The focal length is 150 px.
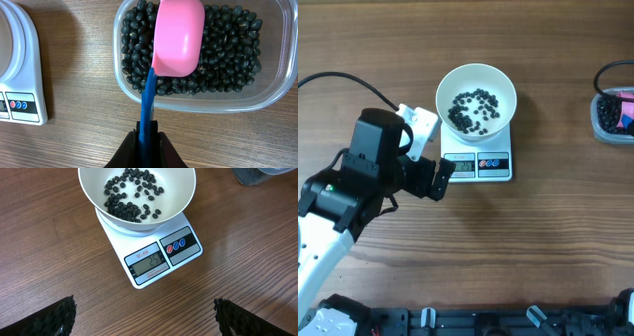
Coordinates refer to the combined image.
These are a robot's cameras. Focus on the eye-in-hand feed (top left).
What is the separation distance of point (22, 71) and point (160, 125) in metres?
0.246

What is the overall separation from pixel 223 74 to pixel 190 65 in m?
0.064

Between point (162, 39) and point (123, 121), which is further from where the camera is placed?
point (123, 121)

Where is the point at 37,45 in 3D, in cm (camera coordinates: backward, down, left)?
(-25.4, -6.6, 18.7)

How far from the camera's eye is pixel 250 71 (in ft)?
0.520

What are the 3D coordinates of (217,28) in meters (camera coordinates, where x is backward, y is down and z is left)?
(-0.166, -0.061, -0.078)

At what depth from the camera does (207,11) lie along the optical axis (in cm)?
16.0

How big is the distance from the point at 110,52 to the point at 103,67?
28 mm

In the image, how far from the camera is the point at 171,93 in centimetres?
16.3

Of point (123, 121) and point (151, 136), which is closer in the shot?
point (151, 136)

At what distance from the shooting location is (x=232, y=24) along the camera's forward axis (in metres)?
0.164

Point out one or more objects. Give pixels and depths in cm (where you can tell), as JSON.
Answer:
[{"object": "clear tub", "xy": [200, 105]}, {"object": "beans", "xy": [228, 51], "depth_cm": 16.7}, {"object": "pink scoop", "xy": [179, 37], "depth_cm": 12.0}]

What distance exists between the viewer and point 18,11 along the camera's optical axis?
0.241 metres

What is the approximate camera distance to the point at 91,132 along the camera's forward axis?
0.863ft

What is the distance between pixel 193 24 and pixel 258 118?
16.2 cm

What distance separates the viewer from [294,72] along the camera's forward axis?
0.392 feet

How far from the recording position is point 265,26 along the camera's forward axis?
18.0cm

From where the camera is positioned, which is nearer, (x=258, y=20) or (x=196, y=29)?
(x=196, y=29)
